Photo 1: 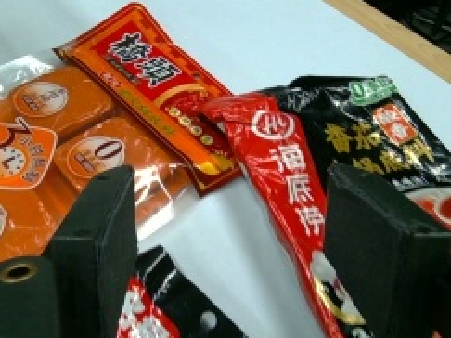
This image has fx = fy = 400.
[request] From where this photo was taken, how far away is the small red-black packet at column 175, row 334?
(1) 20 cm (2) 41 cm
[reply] 1
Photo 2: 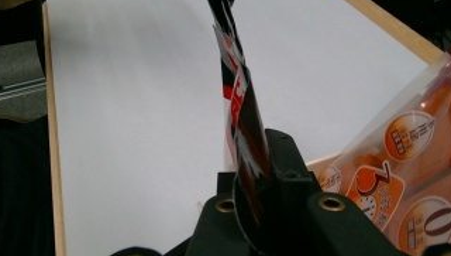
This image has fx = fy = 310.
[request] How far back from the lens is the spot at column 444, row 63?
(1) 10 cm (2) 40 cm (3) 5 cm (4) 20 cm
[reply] 4
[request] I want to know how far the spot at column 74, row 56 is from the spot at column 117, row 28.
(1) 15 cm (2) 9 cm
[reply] 2
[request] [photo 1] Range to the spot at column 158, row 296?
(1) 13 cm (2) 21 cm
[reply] 2
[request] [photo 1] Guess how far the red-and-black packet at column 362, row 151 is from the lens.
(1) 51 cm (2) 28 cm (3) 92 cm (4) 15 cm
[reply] 2
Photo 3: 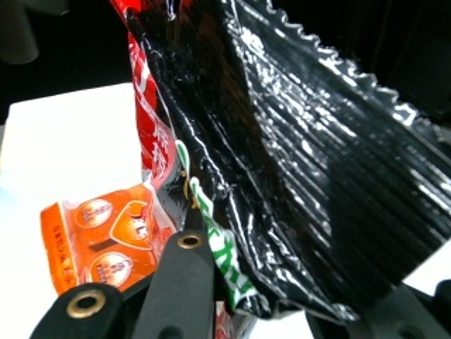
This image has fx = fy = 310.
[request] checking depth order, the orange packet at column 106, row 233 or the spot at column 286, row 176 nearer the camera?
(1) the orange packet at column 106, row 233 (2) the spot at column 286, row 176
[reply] 2
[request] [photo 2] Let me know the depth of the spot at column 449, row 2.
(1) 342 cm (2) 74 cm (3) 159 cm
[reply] 3
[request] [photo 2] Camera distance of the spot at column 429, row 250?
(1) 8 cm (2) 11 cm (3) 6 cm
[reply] 3
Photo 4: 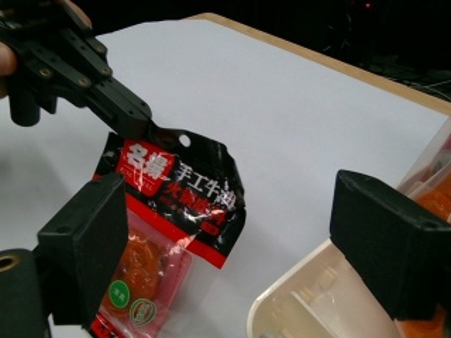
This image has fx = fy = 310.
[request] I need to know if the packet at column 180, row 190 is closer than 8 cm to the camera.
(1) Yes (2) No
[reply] 2
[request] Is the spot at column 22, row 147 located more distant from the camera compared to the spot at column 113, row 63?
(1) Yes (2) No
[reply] 2
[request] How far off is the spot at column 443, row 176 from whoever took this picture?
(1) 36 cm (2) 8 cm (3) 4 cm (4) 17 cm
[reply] 4
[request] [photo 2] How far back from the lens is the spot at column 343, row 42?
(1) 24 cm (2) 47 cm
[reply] 2
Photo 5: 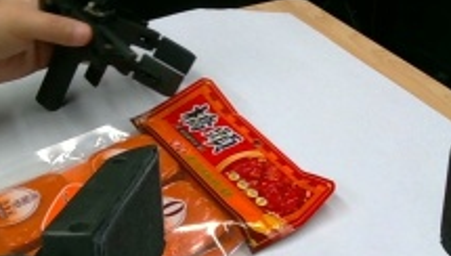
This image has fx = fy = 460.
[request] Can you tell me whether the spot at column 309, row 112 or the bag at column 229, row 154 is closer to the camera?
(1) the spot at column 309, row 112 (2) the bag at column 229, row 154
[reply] 2
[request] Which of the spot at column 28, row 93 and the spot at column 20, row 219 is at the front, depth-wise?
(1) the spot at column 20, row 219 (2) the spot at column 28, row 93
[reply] 1
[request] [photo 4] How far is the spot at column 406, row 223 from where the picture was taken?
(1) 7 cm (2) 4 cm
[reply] 1
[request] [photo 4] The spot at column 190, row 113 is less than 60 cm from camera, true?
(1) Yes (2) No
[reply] 1
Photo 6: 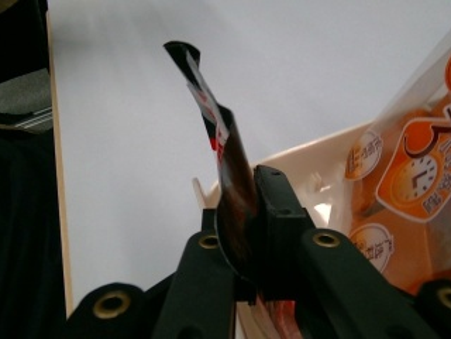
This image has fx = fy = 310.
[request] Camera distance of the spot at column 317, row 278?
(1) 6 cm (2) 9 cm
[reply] 1
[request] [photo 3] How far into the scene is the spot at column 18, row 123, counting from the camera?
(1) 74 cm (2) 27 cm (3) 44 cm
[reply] 3
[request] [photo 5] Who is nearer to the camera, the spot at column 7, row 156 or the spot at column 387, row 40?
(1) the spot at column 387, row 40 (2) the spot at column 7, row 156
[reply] 2
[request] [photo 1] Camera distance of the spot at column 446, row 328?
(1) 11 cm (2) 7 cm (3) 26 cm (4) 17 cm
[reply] 2
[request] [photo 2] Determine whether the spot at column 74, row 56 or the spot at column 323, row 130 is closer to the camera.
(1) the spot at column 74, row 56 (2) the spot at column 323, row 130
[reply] 2
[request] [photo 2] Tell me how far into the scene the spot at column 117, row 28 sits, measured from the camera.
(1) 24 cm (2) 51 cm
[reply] 2
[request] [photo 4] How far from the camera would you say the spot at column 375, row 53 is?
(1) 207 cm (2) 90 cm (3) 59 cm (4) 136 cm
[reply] 1
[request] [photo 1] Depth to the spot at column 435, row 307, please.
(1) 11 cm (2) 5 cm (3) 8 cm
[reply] 3
